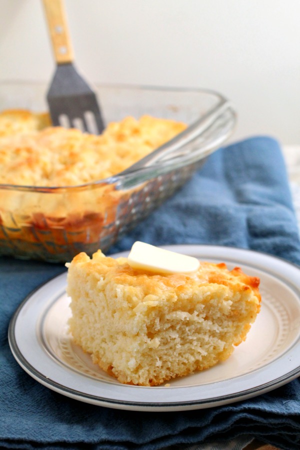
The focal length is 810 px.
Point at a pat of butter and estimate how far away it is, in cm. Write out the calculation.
Pixel: (160, 260)
Edge pixels: (129, 254), (198, 266)
Span in the image = √((198 - 129)² + (266 - 254)²) = 70 px
True span ≈ 3.2 cm
Depth = focal length · true span / span in the image = 810 · 3.2 / 70 = 37.0 cm
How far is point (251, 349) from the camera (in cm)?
37.5
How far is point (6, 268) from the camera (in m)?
0.480
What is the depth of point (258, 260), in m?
0.433
